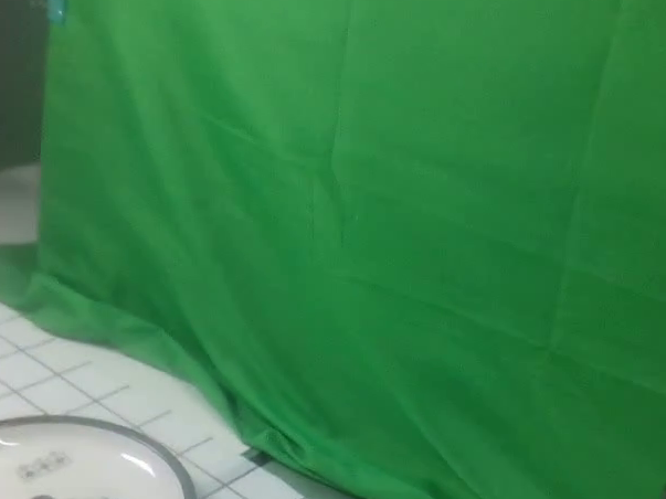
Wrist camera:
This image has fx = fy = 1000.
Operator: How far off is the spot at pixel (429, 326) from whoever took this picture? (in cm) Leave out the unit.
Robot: 68.7
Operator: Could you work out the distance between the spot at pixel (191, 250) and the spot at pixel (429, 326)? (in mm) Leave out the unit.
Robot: 227
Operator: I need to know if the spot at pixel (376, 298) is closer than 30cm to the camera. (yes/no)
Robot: No
